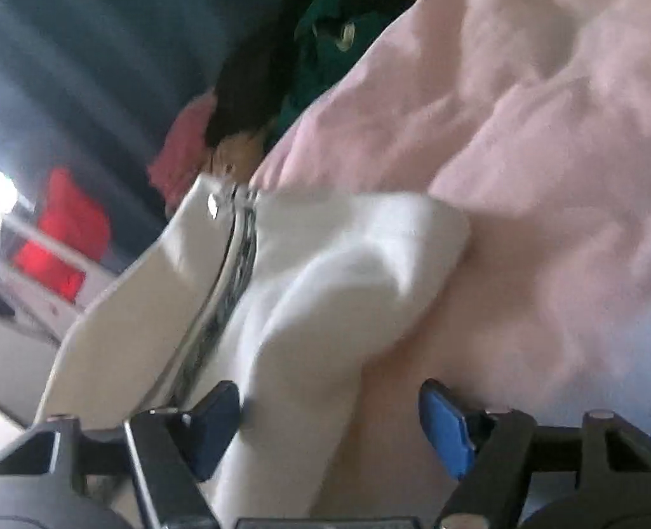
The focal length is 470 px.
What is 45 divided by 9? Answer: 5
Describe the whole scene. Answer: The view looks past a gripper's open jaws at soft fabrics, with a white zippered item on the left and a large pink cloth on the right. Behind them are dark green and reddish items, and a bright red object sits near some pale bars at the left. The background is a dark bluish surface with soft vertical folds.
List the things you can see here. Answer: There are black gripper jaws, a white zippered cloth item, pink fabric, a red object, some dark green fabric and a dark bluish backdrop.
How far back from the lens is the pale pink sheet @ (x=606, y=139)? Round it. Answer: 18 cm
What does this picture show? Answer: A two-jawed gripper is held over a white cloth item with a zipper, which lies next to rumpled pale pink fabric.
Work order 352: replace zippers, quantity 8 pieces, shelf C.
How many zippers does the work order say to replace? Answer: 8 pieces
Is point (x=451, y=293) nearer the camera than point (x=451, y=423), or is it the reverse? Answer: Point (x=451, y=423)
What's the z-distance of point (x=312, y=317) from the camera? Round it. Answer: 15 cm
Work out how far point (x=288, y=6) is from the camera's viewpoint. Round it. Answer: 105 cm
